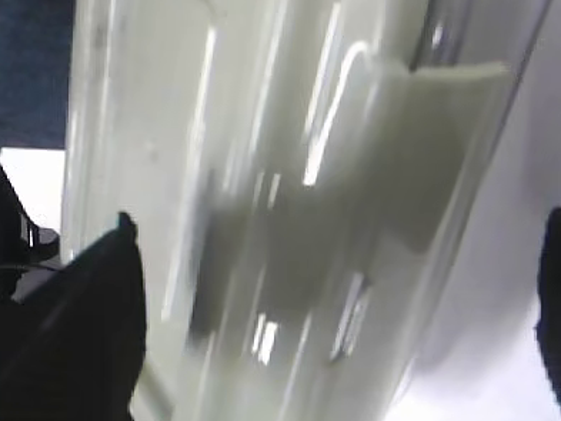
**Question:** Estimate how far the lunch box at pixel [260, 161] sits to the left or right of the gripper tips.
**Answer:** left: 1.2 cm

